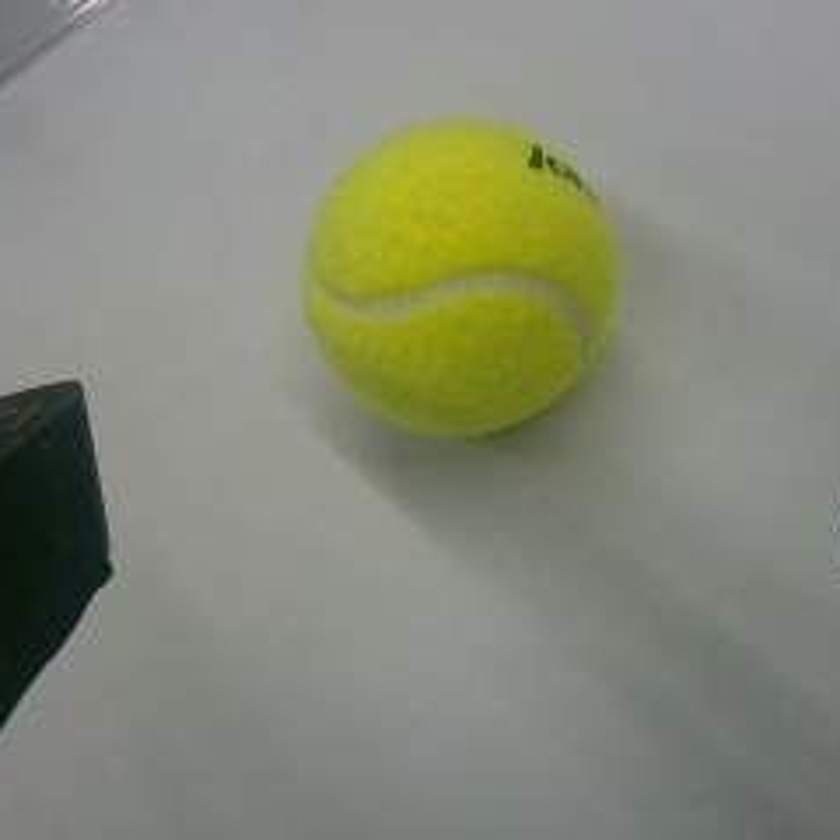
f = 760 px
For the tennis ball at (463, 271), the width is 5.9 cm.
In camera coordinates, the tennis ball at (463, 271) has a depth of 13.2 cm.
